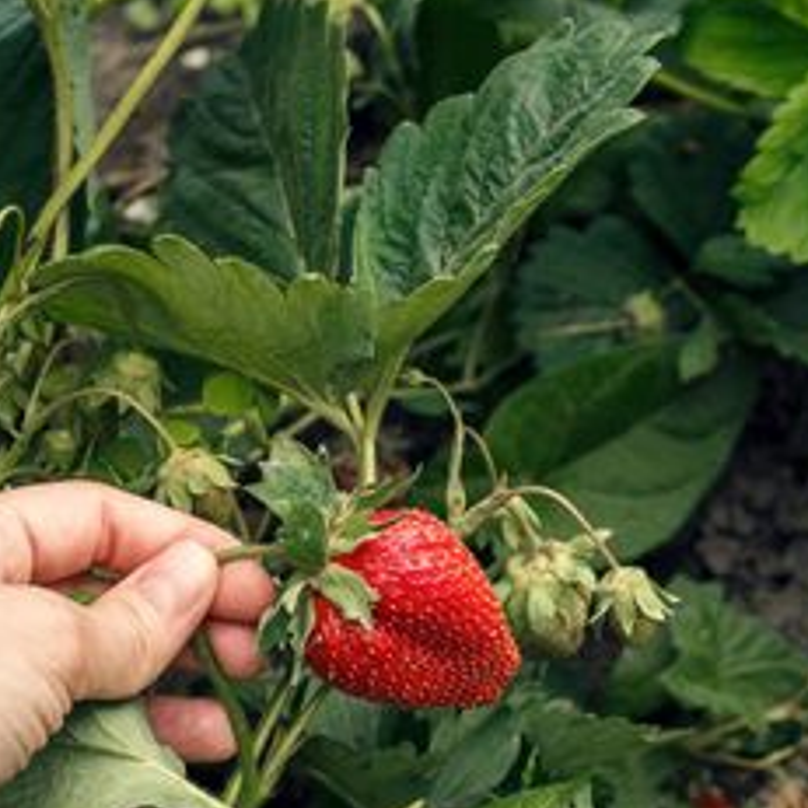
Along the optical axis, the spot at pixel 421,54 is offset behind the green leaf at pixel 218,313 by 164 millimeters.
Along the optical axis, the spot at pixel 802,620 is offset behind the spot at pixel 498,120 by 166 millimeters.
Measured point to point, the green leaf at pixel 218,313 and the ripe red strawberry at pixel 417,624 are 77 millimeters apart.
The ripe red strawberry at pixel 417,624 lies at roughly 700 millimeters from the camera.
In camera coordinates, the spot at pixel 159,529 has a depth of 721 millimeters.
